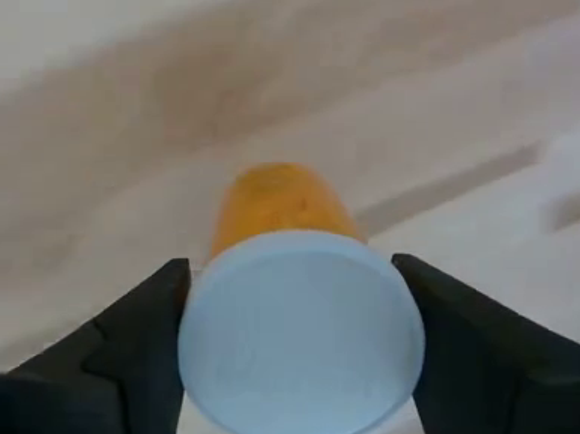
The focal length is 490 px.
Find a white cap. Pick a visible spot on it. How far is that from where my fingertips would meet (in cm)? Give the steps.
Where the fingertips would meet: pixel (285, 282), depth ≈ 11.0 cm
White cap: pixel (301, 329), depth ≈ 8.1 cm
Ahead = object depth − fingertip depth = 8.1 − 11.0 = -2.9 cm
Right of the fingertips ≈ 0.0 cm
Down from the fingertips ≈ 0.3 cm
Distance = √(ahead² + right² + down²) = √((-2.9)² + 0.0² + 0.3²) = 2.9 cm
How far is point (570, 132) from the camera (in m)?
0.191
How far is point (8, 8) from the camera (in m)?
0.151
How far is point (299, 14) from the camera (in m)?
0.163
